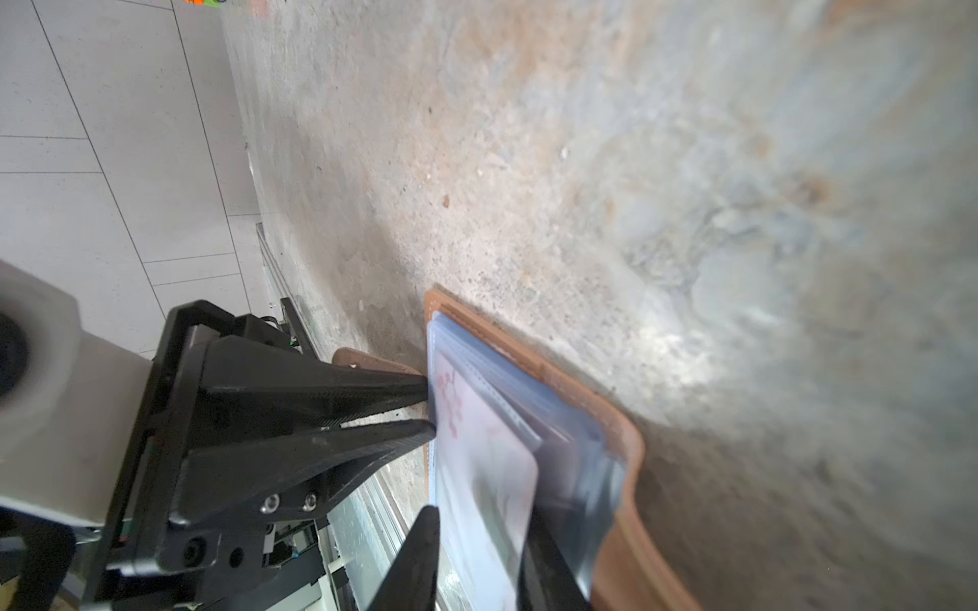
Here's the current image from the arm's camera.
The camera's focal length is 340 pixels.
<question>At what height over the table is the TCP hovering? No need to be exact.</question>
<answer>Approx. 0.02 metres.</answer>
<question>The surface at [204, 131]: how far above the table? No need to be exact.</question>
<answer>Approx. 0.04 metres.</answer>
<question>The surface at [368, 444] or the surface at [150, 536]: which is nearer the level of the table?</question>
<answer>The surface at [368, 444].</answer>
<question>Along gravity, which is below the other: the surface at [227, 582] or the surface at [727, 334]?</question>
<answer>The surface at [727, 334].</answer>
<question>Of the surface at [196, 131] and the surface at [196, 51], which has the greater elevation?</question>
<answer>The surface at [196, 131].</answer>
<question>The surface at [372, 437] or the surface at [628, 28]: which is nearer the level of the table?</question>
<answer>The surface at [628, 28].</answer>
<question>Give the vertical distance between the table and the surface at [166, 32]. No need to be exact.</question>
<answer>Approx. 0.06 metres.</answer>
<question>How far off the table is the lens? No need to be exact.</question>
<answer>Approx. 0.06 metres.</answer>
